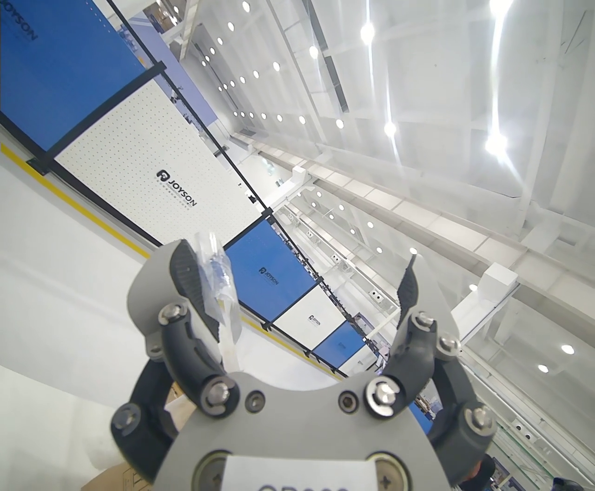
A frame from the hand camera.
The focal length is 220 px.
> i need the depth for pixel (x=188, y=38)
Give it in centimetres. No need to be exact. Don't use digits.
one thousand two hundred forty-eight centimetres
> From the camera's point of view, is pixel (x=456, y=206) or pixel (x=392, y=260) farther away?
pixel (x=392, y=260)
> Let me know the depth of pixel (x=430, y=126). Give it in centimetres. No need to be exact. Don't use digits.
seven hundred seventy centimetres
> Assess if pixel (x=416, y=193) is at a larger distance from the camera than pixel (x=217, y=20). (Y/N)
N
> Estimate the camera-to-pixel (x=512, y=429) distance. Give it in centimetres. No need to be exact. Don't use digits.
eight hundred eighty-nine centimetres
